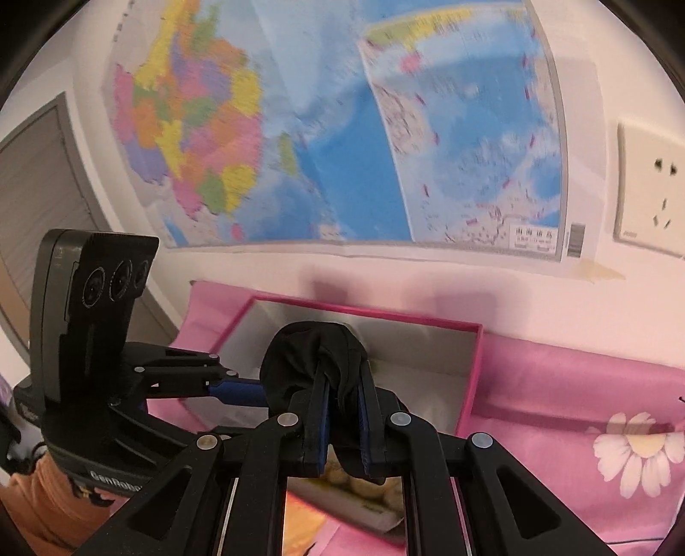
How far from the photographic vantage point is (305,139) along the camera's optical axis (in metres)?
0.208

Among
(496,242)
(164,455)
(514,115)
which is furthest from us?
(496,242)

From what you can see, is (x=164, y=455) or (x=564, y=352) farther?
(x=564, y=352)

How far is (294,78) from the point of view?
0.166m

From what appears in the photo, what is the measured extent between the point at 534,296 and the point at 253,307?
0.325m

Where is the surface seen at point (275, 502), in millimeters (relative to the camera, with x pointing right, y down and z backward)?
(-15, 45, -45)

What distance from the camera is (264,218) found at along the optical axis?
0.315m

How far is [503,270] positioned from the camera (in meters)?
0.195

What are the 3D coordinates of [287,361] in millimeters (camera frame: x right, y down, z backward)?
(-27, 29, -124)

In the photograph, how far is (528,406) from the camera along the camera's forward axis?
0.673 ft

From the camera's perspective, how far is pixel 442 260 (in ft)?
0.739

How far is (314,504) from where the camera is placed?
14.4cm

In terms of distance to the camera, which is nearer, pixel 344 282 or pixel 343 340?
pixel 343 340

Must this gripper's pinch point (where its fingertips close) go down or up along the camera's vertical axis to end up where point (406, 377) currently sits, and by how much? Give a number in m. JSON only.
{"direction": "down", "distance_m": 0.048}

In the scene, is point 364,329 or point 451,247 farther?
point 364,329

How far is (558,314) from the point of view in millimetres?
183

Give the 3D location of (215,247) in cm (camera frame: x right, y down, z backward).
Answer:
(-24.1, -10.1, -44.9)

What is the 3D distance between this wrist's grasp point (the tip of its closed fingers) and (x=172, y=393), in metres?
0.109

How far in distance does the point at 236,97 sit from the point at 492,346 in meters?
0.375

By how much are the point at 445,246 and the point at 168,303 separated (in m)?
1.423

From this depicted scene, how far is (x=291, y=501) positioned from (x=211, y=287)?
50.6 cm

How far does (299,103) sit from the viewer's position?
0.600ft

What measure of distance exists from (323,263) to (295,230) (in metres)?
0.052

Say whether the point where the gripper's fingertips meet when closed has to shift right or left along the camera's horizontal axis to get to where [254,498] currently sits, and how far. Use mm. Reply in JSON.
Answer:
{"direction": "left", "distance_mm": 21}

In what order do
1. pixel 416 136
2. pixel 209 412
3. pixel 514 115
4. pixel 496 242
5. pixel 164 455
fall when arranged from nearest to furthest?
1. pixel 164 455
2. pixel 514 115
3. pixel 416 136
4. pixel 496 242
5. pixel 209 412

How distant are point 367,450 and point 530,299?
209 millimetres

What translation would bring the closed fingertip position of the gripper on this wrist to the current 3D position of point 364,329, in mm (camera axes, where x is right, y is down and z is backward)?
(20, -7, -140)
